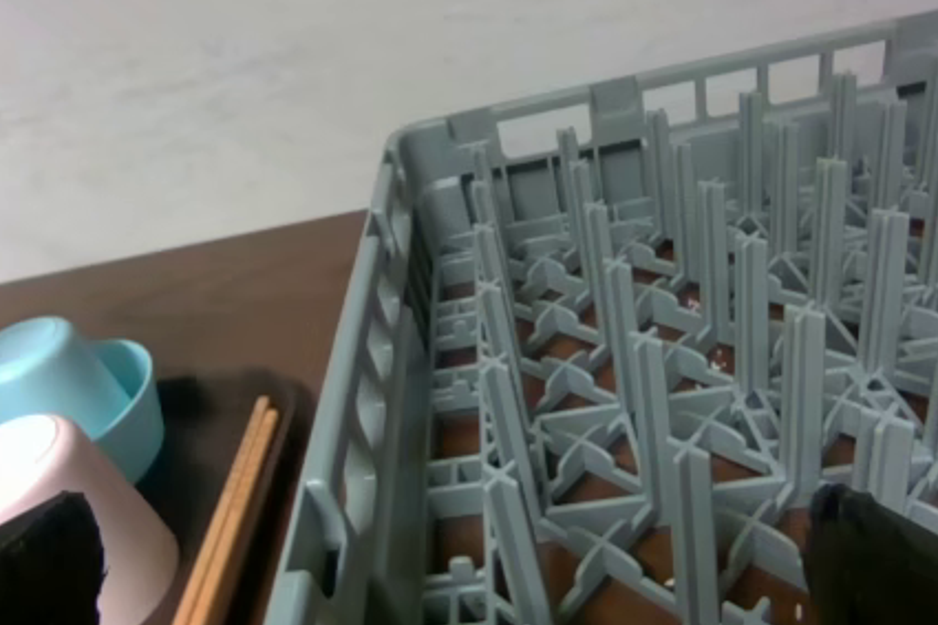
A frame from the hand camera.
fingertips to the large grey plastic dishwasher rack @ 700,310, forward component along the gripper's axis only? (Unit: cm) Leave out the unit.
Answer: 27.4
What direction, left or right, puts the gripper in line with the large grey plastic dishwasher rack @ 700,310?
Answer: right
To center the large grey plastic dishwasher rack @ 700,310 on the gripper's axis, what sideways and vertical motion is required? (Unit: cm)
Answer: 13.9 right, then 9.6 down
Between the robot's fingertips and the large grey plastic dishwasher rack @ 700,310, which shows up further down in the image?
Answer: the robot's fingertips
